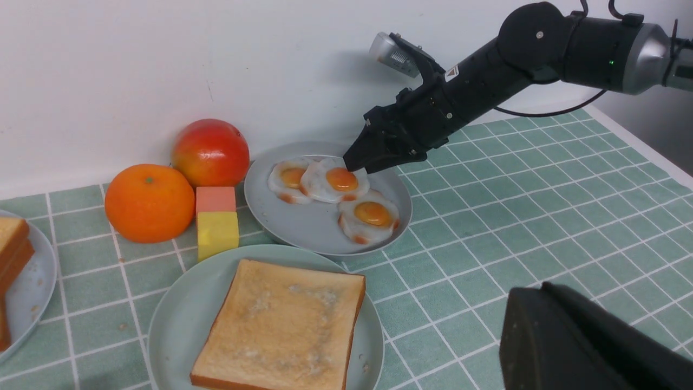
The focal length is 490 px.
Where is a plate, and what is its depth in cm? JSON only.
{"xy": [27, 297], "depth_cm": 38.9}
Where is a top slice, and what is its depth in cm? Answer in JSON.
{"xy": [278, 347], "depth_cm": 36.5}
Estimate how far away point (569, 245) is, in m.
0.563
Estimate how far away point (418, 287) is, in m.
0.475
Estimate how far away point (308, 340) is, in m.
0.372
